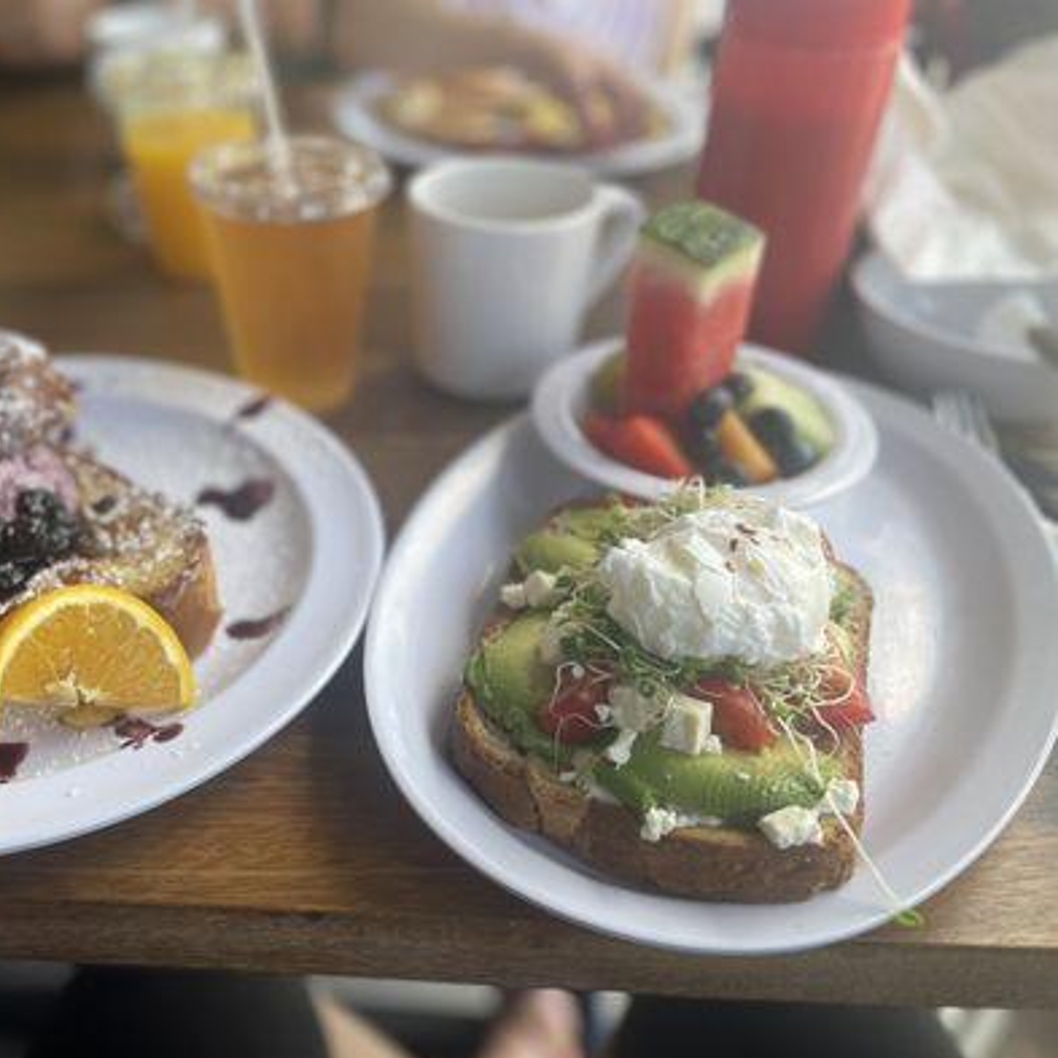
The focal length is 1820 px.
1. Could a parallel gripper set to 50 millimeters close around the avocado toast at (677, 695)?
No
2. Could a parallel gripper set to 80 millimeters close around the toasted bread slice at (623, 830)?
No
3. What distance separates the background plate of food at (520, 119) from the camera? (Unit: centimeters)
Roughly 91.0 centimeters
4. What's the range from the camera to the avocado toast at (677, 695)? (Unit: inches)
Roughly 19.5 inches
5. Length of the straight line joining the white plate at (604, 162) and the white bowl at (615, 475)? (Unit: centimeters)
Roughly 31.2 centimeters
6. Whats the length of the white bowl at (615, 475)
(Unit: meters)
Roughly 0.117 meters
